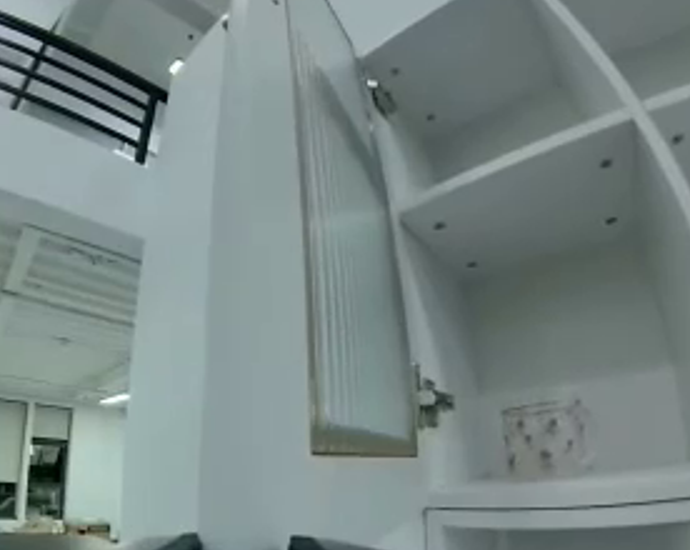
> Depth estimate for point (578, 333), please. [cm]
50.1 cm from the camera.
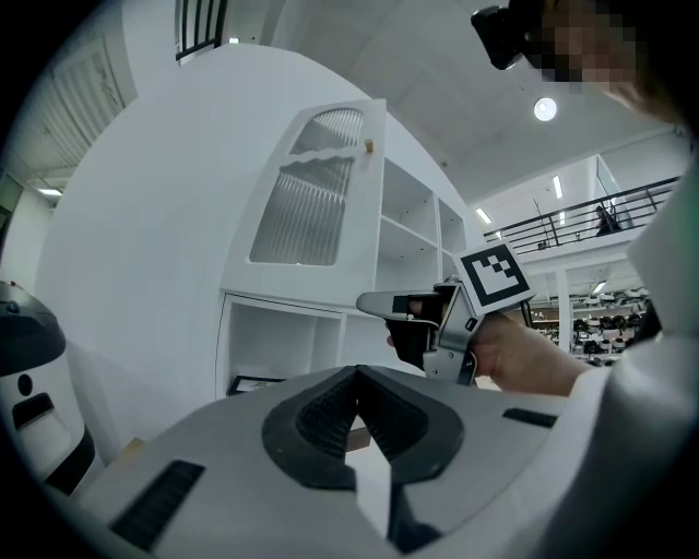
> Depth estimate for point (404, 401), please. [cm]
6.2 cm from the camera.
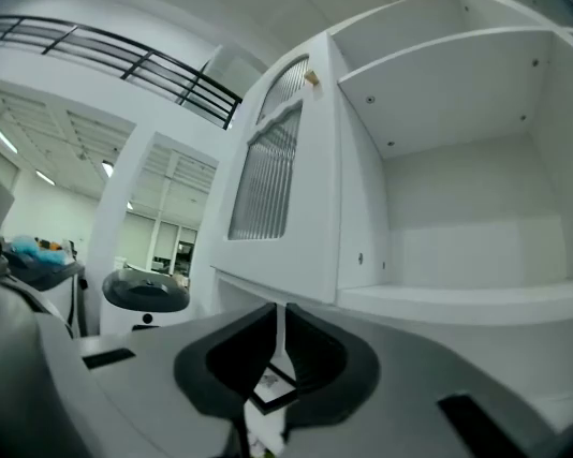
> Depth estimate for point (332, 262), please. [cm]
14.2 cm from the camera.
